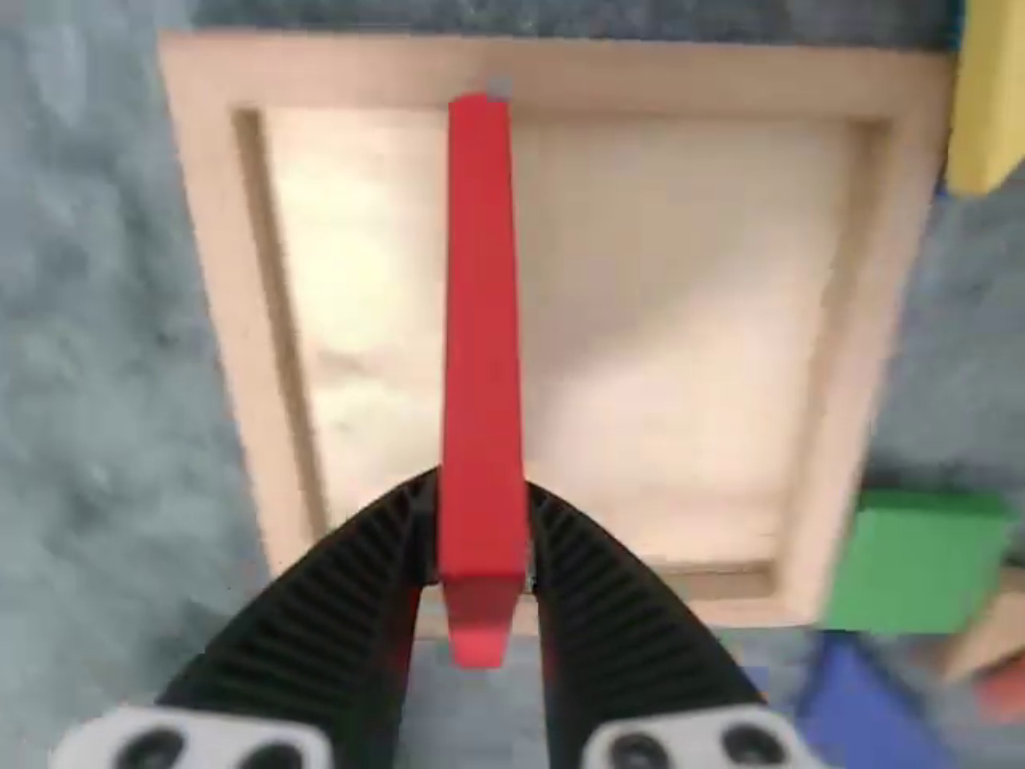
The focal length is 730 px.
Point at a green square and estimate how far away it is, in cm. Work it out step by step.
Location: (916, 572)
Edges: (843, 559), (998, 568)
Apparent size = √((998 − 843)² + (568 − 559)²) = 155 px
Physical size ≈ 3.3 cm
Depth = focal length × physical size / apparent size = 730 × 3.3 / 155 = 15.5 cm
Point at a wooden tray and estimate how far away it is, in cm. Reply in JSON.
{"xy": [724, 199], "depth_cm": 12.8}
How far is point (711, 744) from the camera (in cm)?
7.3
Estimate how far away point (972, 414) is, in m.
0.15
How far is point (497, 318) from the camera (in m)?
0.10
